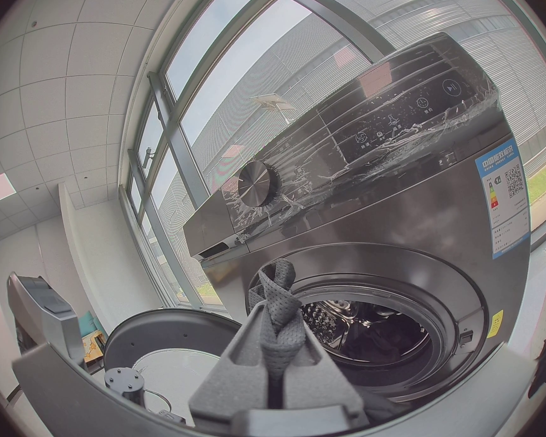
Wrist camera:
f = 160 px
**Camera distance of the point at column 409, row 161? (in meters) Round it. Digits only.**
0.12

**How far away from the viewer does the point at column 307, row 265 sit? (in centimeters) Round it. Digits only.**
22

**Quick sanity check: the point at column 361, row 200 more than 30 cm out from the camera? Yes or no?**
no

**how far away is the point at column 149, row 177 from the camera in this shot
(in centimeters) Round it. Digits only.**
200

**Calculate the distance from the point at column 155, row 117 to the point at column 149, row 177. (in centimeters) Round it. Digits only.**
87

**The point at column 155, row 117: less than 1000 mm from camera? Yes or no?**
no

